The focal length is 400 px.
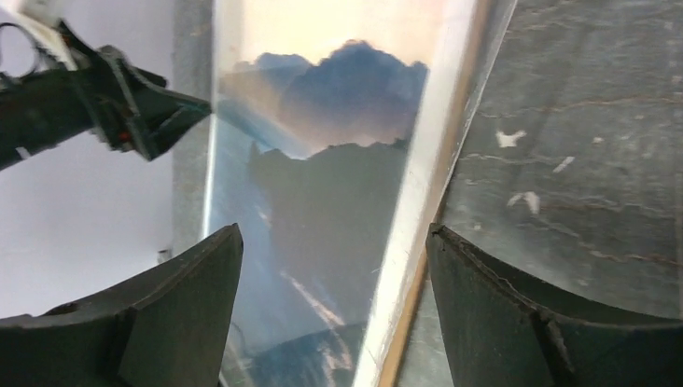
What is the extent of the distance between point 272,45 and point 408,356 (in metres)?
0.226

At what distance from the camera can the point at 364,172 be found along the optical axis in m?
0.222

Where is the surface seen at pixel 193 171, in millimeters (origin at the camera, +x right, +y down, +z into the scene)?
(-180, -27, 489)

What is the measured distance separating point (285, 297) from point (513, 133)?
0.222 meters

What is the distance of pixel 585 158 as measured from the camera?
0.131 meters

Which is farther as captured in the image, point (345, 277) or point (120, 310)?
point (345, 277)

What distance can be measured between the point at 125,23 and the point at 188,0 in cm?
15.7

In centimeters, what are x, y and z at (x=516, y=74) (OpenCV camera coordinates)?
(6.4, -4.4, 14.7)

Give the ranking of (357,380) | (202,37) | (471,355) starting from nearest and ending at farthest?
(471,355), (357,380), (202,37)

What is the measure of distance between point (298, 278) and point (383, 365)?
0.315ft

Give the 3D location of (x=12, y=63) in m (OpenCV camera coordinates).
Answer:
(-0.415, -0.164, 0.498)

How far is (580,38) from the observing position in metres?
0.129

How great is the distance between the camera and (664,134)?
114mm

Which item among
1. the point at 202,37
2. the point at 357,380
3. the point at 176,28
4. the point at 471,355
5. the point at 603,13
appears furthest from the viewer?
the point at 176,28

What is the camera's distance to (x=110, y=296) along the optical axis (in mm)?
82

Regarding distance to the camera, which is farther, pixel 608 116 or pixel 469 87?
pixel 469 87

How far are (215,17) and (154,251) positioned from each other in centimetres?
46.4

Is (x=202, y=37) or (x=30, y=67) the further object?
(x=30, y=67)

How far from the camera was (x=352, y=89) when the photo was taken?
0.222 m

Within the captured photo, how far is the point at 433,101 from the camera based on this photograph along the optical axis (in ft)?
0.580

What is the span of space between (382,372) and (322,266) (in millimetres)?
75

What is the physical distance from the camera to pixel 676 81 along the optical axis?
110 mm

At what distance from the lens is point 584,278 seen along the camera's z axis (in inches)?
5.30
